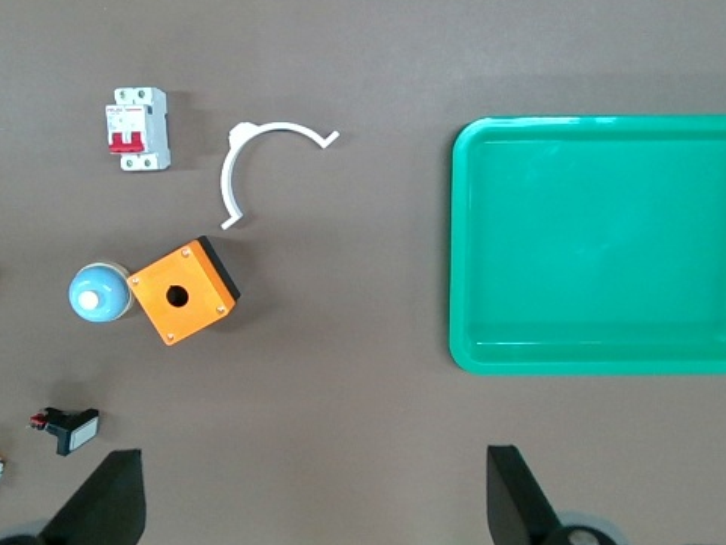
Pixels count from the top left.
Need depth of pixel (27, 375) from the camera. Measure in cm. 64.8
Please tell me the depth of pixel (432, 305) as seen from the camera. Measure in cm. 62.7
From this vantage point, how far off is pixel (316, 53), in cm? 56.8
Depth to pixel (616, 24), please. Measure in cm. 56.1
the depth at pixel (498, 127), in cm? 56.2
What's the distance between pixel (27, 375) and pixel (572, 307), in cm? 60.3
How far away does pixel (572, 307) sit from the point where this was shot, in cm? 62.6
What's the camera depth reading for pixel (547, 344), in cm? 63.1
